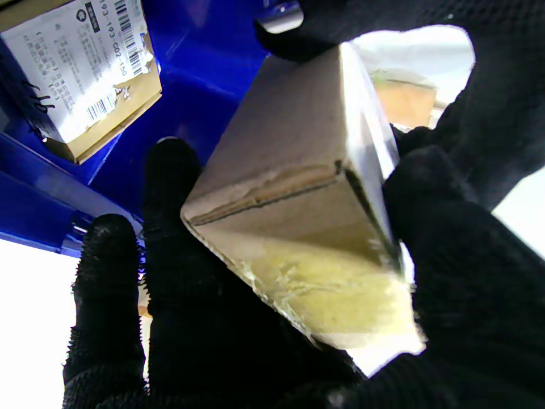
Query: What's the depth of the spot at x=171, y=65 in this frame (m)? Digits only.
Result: 0.306
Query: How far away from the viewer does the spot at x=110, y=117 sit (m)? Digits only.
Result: 0.239
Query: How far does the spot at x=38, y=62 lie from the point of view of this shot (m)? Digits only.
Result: 0.176
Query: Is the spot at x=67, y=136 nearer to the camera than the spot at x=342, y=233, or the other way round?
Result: spot at x=342, y=233
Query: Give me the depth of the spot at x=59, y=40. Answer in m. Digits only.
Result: 0.182
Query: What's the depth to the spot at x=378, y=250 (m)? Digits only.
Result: 0.078
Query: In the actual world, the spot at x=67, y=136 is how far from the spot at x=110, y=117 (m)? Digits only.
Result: 0.037
